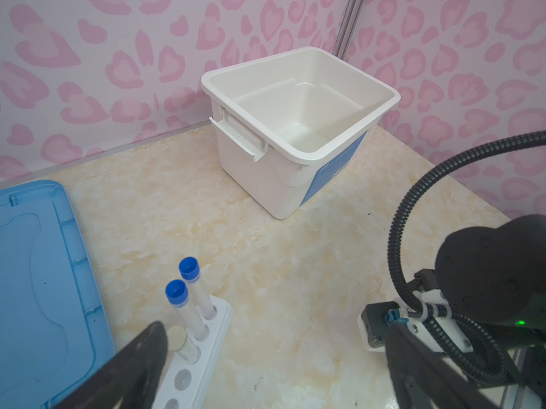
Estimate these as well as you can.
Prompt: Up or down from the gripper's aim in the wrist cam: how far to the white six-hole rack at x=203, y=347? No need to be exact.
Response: 163 millimetres down

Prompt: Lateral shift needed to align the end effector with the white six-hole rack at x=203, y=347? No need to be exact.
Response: 77 millimetres left

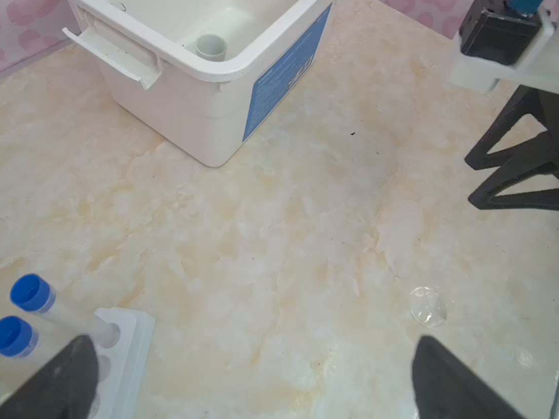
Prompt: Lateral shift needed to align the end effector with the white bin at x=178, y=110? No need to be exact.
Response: 71 millimetres left

